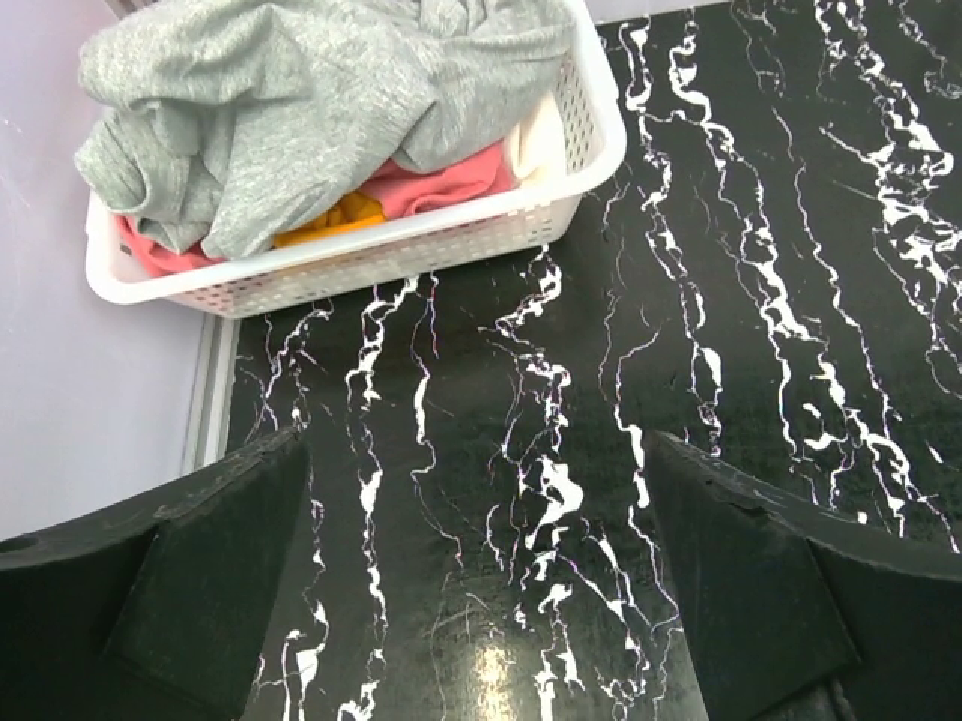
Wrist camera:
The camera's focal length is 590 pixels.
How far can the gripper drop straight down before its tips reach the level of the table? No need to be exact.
To bring its tips level with the table, the hand must descend 23 cm.
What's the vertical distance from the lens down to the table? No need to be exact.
The camera is 37 cm above the table.
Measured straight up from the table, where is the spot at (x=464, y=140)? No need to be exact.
The spot at (x=464, y=140) is 13 cm above the table.
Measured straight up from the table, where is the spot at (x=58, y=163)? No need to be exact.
Relative to the table, the height of the spot at (x=58, y=163) is 13 cm.
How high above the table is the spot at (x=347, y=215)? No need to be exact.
Relative to the table, the height of the spot at (x=347, y=215) is 10 cm.
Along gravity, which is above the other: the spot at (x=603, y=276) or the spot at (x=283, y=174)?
Of the spot at (x=603, y=276) and the spot at (x=283, y=174), the spot at (x=283, y=174) is higher.
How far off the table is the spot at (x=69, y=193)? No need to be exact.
The spot at (x=69, y=193) is 11 cm above the table.
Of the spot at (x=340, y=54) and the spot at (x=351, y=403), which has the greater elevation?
Of the spot at (x=340, y=54) and the spot at (x=351, y=403), the spot at (x=340, y=54) is higher.
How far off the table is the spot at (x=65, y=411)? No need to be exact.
The spot at (x=65, y=411) is 8 cm above the table.
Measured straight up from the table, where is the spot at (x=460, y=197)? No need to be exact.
The spot at (x=460, y=197) is 10 cm above the table.
